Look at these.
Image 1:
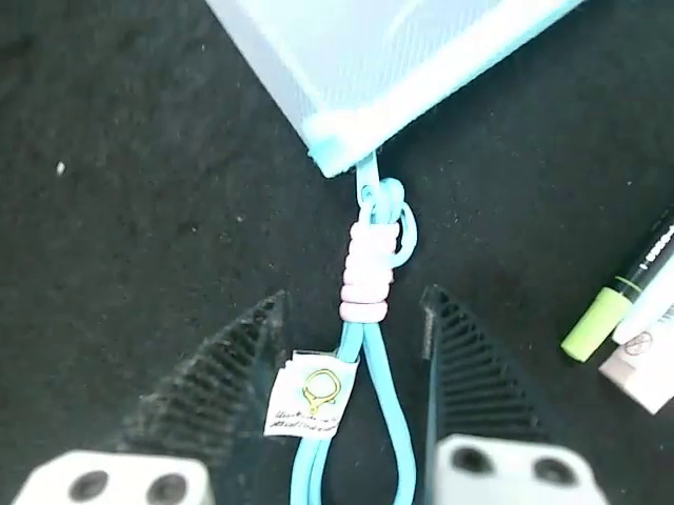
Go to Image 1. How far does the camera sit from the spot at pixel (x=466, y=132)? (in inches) The depth is 6.3 in.
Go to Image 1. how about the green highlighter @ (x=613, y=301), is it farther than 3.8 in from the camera Yes
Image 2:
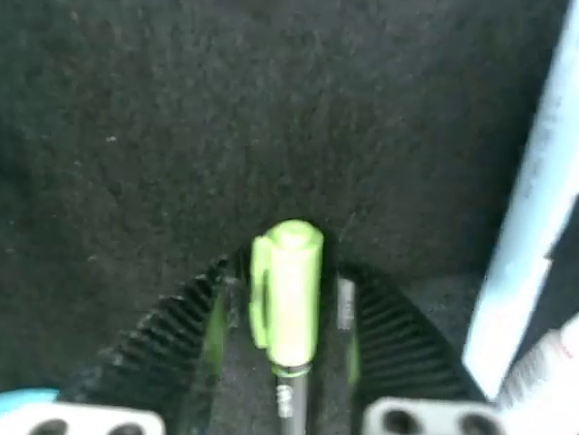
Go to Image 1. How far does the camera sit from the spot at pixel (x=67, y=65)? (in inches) The spot at pixel (x=67, y=65) sits about 5.7 in away.
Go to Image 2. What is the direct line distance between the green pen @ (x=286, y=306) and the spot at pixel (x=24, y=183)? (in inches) About 2.9 in apart.
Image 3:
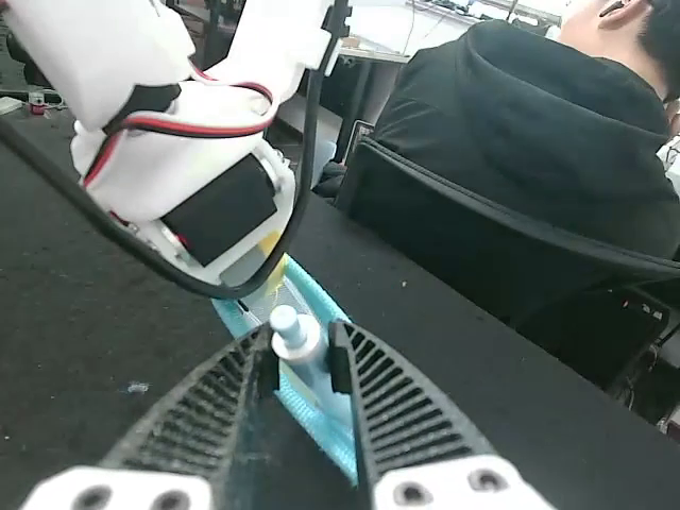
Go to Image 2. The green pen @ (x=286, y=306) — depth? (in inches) 4.7 in or so.
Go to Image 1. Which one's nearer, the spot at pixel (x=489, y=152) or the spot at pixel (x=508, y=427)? The closer one is the spot at pixel (x=508, y=427).
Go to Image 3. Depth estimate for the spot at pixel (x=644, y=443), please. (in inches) Close to 15.9 in.
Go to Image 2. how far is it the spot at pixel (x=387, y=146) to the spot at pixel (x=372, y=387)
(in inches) I get 2.0 in.
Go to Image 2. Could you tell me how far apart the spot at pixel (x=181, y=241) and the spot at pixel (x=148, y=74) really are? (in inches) About 1.8 in, straight-line.
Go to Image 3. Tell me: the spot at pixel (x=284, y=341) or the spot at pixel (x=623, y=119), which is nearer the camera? The spot at pixel (x=284, y=341) is nearer the lens.
